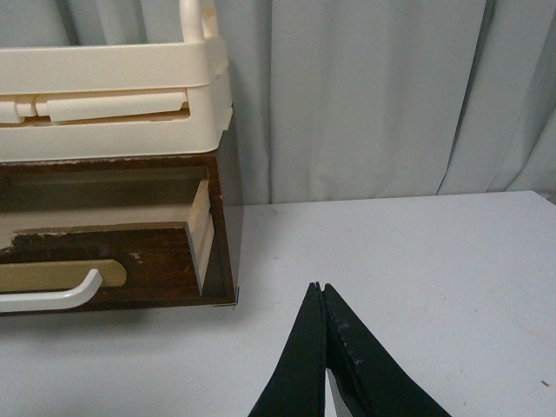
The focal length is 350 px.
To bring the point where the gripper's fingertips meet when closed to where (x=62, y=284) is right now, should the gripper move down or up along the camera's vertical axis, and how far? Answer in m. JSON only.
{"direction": "down", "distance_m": 0.036}

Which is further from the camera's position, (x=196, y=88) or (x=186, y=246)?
(x=196, y=88)

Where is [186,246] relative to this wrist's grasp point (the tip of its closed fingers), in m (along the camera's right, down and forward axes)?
(-0.081, 0.004, 0.174)

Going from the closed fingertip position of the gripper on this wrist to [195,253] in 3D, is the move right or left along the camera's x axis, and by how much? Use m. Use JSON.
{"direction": "left", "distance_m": 0.078}

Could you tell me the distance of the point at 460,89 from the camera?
561mm

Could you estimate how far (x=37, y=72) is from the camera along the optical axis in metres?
0.300

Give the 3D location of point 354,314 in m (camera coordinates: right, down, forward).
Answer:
(0.018, 0.025, 0.084)

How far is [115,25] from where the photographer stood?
0.494m

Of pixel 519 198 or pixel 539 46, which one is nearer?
pixel 539 46

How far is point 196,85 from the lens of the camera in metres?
0.320

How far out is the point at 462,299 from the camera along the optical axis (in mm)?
463

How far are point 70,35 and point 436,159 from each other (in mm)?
640

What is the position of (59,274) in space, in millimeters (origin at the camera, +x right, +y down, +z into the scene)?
(-177, 50, 277)

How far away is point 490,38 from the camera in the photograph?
51.8cm

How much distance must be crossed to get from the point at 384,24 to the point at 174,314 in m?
0.508

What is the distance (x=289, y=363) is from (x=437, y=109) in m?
0.613

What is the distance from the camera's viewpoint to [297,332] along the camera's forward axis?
78 millimetres

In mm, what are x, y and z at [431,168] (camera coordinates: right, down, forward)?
(291, -85, 655)

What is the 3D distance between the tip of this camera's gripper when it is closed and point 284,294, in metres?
0.384

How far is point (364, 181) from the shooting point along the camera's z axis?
0.669 metres

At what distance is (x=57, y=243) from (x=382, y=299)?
383 millimetres

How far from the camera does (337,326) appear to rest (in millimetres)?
79

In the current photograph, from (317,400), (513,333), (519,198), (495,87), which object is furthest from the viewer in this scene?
(519,198)

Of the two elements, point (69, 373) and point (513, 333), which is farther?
point (513, 333)

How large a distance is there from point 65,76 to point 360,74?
1.351 feet

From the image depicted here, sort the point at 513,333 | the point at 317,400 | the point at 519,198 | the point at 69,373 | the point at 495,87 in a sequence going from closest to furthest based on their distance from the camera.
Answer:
the point at 317,400 < the point at 69,373 < the point at 513,333 < the point at 495,87 < the point at 519,198
